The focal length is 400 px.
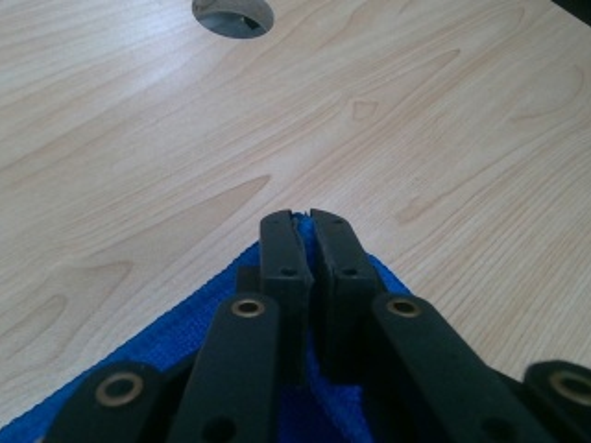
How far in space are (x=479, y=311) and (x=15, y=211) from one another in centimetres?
19.3

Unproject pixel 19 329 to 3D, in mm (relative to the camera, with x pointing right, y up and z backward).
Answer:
(-93, -36, -126)

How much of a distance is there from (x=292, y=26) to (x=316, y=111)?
69 mm

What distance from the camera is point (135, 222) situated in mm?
156

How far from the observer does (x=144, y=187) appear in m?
0.17

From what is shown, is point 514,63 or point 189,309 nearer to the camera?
point 189,309

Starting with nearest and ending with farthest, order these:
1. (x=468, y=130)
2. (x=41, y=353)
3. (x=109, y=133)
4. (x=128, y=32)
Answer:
(x=41, y=353)
(x=109, y=133)
(x=128, y=32)
(x=468, y=130)

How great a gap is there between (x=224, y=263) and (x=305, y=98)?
0.11 meters

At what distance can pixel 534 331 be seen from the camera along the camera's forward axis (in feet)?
0.59

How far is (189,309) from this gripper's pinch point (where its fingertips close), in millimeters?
38

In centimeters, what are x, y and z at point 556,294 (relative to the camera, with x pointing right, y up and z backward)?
(11.9, -3.3, -19.4)

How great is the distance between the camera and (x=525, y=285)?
19.2 centimetres

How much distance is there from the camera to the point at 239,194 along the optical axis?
6.90 inches

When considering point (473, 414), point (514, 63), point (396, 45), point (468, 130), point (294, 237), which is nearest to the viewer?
point (473, 414)

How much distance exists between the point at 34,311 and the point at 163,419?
0.10 meters

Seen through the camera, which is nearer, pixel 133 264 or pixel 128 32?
pixel 133 264

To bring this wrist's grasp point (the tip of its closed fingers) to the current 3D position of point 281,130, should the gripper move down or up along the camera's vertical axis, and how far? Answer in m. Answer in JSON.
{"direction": "up", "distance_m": 0.053}

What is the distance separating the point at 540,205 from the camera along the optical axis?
22.0cm

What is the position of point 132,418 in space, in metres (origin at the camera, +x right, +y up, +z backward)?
(-0.022, -0.026, -0.051)

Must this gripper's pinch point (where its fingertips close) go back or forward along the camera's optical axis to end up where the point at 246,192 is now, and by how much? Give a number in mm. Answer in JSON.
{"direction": "forward", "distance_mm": 63}

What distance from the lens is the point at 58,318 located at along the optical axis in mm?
131

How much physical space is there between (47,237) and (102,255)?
2.2 centimetres

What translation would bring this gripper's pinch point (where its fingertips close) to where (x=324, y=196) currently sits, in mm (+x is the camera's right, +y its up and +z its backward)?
(14, 19, -73)

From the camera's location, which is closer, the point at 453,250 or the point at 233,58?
the point at 453,250

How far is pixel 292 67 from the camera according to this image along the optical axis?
0.740 ft

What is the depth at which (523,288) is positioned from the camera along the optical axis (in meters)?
0.19

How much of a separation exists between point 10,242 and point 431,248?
0.17 meters
